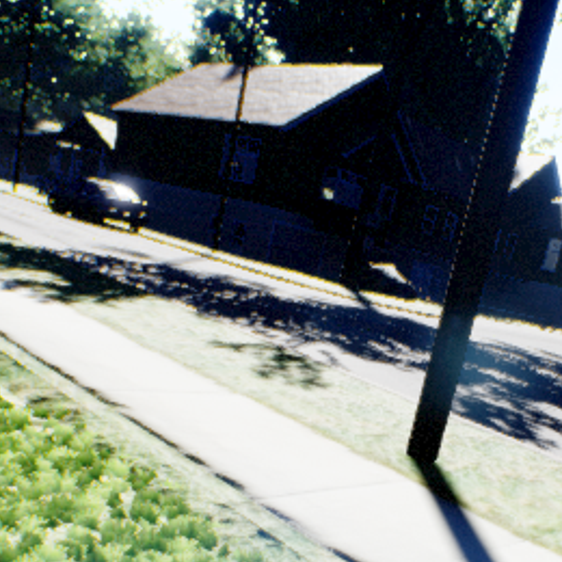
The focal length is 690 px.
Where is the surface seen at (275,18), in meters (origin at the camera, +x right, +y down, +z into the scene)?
(0.30, -20.18, 62.42)

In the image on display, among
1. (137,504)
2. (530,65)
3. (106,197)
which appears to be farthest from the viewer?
(106,197)

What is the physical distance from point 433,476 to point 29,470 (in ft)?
7.37

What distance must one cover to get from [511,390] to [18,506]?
7.86 meters

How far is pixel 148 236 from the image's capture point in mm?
28733

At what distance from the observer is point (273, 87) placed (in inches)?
1551

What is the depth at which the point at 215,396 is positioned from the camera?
5.07 m

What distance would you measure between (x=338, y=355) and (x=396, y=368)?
0.80 m

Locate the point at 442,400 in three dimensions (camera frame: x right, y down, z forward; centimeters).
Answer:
(105, 78, 436)

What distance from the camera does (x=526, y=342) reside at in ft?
67.2

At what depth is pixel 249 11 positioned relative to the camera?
66679 millimetres

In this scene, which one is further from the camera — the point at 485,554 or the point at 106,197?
the point at 106,197

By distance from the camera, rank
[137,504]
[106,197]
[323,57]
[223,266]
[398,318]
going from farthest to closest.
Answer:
1. [323,57]
2. [106,197]
3. [223,266]
4. [398,318]
5. [137,504]

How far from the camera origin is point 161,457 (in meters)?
3.52

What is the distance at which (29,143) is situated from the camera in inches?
3019

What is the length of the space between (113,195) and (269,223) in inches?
299

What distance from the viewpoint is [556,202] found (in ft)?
153

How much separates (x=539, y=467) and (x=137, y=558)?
11.1ft

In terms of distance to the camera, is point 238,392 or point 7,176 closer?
point 238,392

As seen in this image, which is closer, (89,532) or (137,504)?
(89,532)

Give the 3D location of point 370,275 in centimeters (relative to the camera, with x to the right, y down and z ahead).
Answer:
(362, -9, 2752)

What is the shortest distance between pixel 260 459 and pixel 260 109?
112ft

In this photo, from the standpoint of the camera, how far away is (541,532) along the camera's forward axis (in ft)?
11.1
